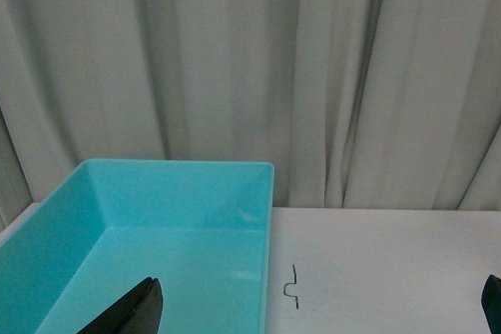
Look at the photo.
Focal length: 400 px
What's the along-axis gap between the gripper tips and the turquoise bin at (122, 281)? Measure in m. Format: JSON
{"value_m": 0.27}
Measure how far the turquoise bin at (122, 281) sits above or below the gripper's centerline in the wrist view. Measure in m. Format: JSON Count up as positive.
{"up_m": -0.25}
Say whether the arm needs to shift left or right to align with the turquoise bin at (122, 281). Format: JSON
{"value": "left"}
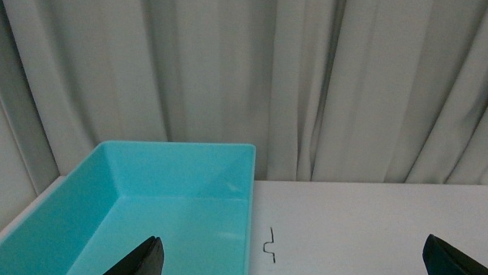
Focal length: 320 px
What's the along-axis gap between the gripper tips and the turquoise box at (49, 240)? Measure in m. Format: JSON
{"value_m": 0.21}
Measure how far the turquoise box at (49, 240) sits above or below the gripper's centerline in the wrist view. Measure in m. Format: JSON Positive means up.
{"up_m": -0.19}
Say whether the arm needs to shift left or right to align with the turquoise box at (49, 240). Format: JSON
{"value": "left"}
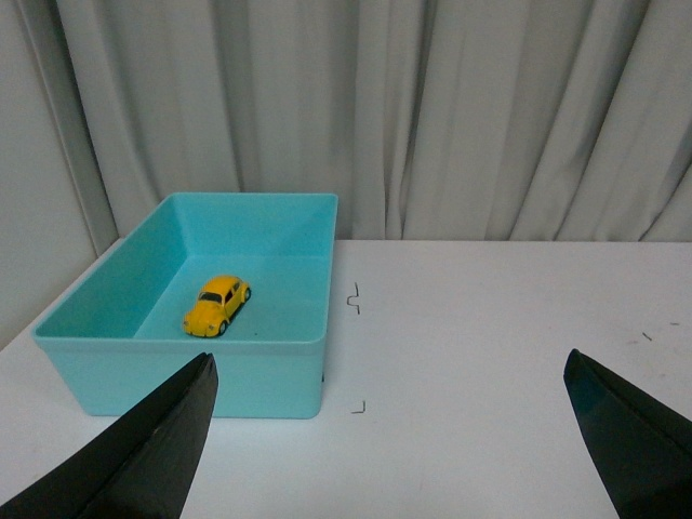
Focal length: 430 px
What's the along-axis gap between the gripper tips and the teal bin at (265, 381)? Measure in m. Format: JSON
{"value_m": 0.18}
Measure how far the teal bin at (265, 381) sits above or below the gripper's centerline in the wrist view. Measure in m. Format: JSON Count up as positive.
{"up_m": -0.19}
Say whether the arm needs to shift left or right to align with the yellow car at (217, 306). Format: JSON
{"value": "left"}
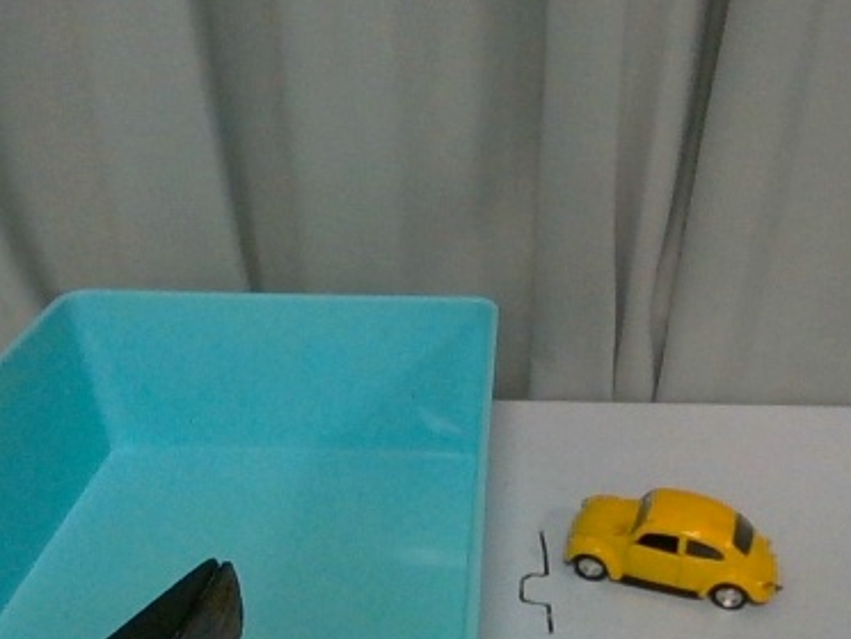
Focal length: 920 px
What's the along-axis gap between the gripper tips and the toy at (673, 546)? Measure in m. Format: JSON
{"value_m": 0.27}
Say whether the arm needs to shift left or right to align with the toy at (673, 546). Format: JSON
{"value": "right"}
